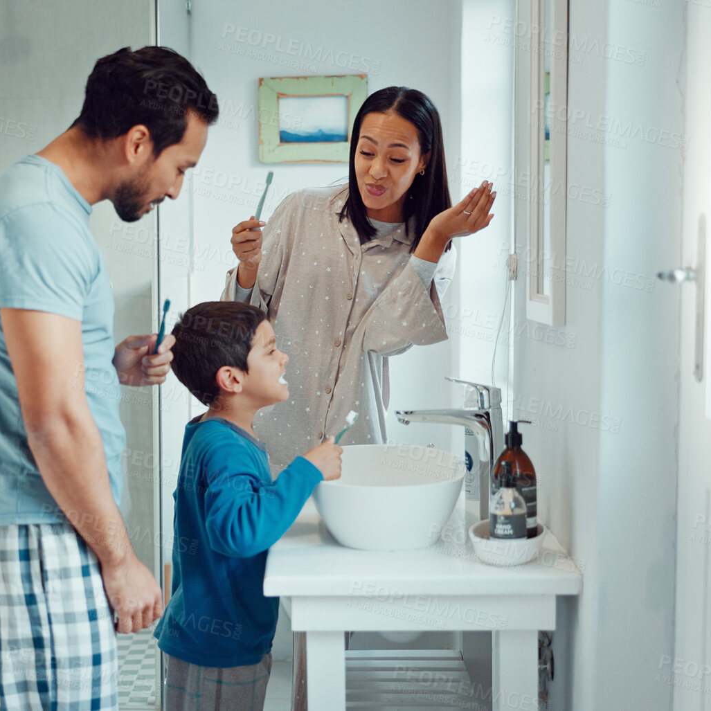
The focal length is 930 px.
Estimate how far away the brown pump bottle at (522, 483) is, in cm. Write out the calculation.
Edges: (528, 421), (528, 536)
True size ~ 16.2 cm
Size in the image = 536 - 421 = 115 px
Distance from the camera = focal length * true size / size in the image = 930 * 16.2 / 115 = 131.0 cm
